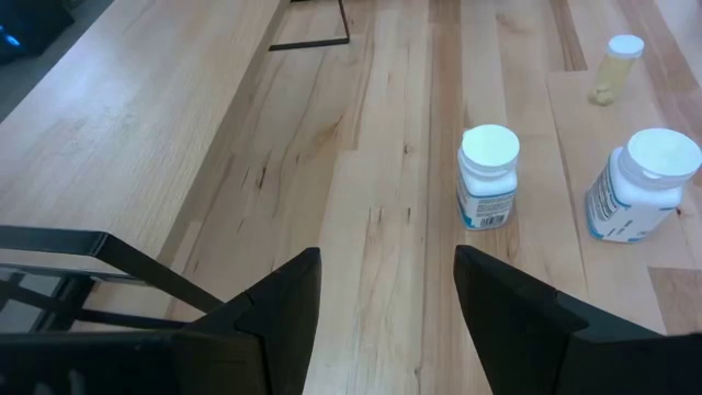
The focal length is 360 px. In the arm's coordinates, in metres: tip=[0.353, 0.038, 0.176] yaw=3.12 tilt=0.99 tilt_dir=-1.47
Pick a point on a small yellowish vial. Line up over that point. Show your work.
Small yellowish vial: at (625, 47)
Where the gripper would land: (415, 374)
Gap right in the picture: about 0.208 m
Gap up in the picture: about 0.236 m
Picture right, in the arm's axes = (cos(yaw), sin(yaw)) = (cos(3.12), sin(3.12)) = (-1.000, 0.022)
Picture up, in the arm's axes = (-sin(yaw), cos(yaw)) = (-0.022, -1.000)
Move = gap right * picture right + gap up * picture up = 0.208 * (-1.000, 0.022) + 0.236 * (-0.022, -1.000) = (-0.213, -0.231) m
Target = tip + move = (0.353, 0.038) + (-0.213, -0.231) = (0.140, -0.193) m
Distance to move = sqrt((-0.213)^2 + (-0.231)^2) = 0.314 m
Already lined up (within 0.02 m)? 0.314 >= 0.02, so no
